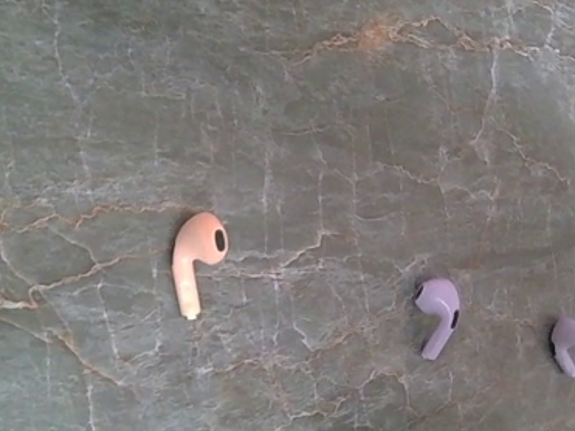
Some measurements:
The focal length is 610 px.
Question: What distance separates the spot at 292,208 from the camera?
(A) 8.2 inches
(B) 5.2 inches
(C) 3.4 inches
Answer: (A) 8.2 inches

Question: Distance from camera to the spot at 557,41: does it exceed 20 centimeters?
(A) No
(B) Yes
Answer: (B) Yes

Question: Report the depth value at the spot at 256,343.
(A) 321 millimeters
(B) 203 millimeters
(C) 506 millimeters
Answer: (B) 203 millimeters

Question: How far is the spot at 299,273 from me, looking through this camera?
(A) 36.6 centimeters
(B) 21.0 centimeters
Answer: (B) 21.0 centimeters

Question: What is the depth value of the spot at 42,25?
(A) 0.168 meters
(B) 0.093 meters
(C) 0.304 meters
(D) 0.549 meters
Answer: (A) 0.168 meters

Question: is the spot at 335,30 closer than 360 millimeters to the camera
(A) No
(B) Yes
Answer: (B) Yes

